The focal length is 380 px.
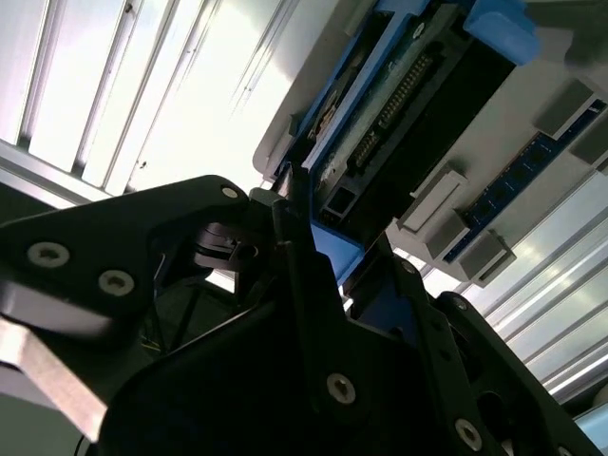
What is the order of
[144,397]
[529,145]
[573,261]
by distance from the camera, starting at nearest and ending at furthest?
[144,397]
[529,145]
[573,261]

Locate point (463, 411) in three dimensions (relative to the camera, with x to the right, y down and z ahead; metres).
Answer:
(0.031, 0.036, 0.072)

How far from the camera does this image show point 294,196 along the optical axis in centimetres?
12.6

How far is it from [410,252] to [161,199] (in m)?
0.242

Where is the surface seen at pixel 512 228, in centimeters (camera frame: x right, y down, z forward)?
(16.3, 0.2, 28.9)

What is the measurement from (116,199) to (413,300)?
0.258 ft

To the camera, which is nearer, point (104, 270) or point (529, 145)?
point (104, 270)

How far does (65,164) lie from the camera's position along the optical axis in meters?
0.281

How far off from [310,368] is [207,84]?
22.9cm

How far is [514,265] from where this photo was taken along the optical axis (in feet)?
1.038

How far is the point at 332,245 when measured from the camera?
11.9cm

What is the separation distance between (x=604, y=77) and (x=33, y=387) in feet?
0.511

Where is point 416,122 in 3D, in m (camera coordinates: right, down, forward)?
(0.032, -0.029, 0.106)

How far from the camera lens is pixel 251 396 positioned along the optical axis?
6.3cm

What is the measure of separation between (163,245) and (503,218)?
27.0 cm

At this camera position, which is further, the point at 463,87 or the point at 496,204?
the point at 496,204

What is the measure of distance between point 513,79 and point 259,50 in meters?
0.160

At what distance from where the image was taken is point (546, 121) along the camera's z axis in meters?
0.242

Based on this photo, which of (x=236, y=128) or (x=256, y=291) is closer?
(x=256, y=291)

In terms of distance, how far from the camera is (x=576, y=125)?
8.90 inches

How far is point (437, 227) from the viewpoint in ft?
0.936

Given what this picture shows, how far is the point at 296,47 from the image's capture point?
0.236m

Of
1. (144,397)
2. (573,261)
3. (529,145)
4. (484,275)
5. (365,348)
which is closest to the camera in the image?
(144,397)
